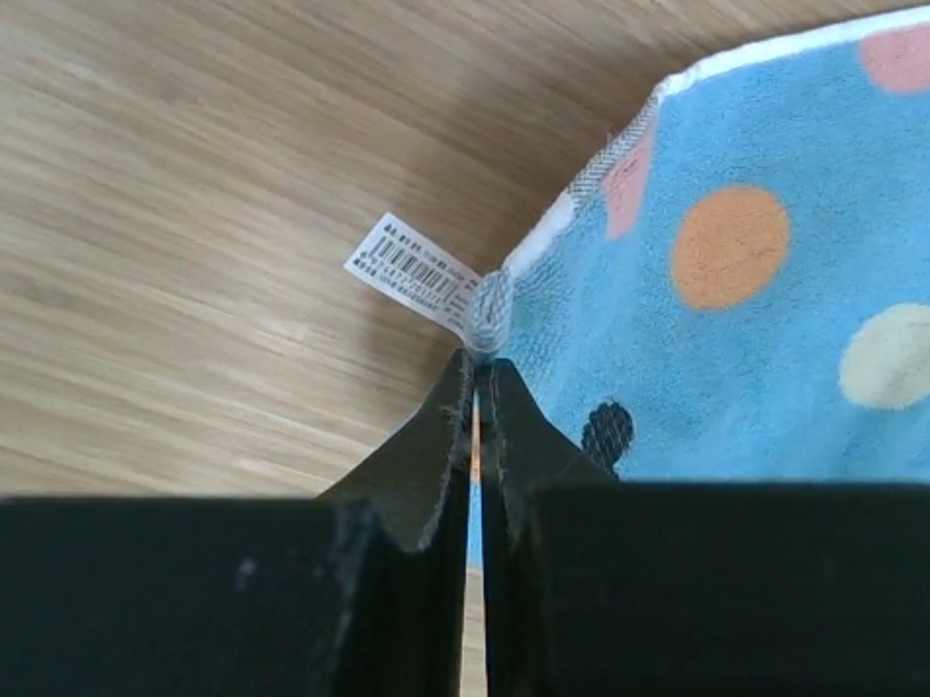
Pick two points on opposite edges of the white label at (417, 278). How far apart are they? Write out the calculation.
True size ≈ 2.1 cm
Edges: (402, 302), (439, 247)
Apparent size = sqrt((439 - 402)^2 + (302 - 247)^2) = 66 px
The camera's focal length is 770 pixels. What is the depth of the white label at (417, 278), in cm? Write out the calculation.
Depth = focal length * true size / apparent size = 770 * 2.1 / 66 = 24.5 cm
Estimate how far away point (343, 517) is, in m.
0.034
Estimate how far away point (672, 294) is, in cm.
25.9
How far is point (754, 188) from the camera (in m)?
0.251
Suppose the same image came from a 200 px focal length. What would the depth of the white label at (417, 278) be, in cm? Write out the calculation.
Depth = focal length * true size / apparent size = 200 * 2.1 / 66 = 6.4 cm
